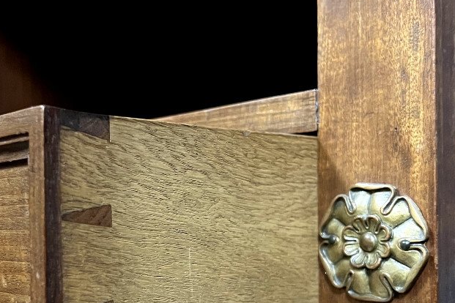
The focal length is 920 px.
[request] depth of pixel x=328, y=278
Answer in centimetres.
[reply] 43.6 cm
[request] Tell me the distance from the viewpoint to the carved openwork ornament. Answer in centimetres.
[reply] 41.3 cm
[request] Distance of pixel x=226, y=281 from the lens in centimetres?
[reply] 39.9 cm
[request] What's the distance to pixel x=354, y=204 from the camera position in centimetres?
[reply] 42.1 cm
